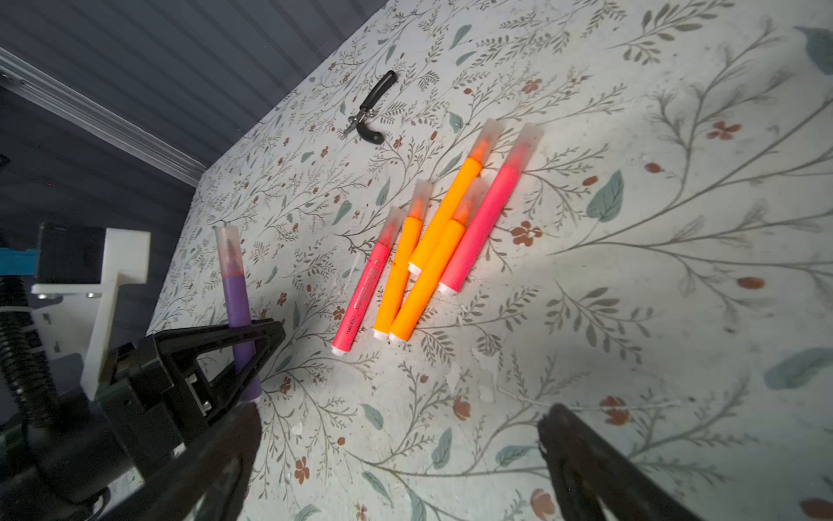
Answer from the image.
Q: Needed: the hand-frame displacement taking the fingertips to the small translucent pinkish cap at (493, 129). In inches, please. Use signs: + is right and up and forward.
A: +3.1, +2.6, +7.6
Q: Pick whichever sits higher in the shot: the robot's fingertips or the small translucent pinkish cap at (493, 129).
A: the small translucent pinkish cap at (493, 129)
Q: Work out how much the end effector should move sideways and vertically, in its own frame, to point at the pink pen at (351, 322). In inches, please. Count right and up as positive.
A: -1.6, -3.0
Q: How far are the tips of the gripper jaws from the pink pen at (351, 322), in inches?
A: 6.5
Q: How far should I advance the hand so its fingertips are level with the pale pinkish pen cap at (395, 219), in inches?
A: 7.6
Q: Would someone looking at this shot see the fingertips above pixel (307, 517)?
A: yes
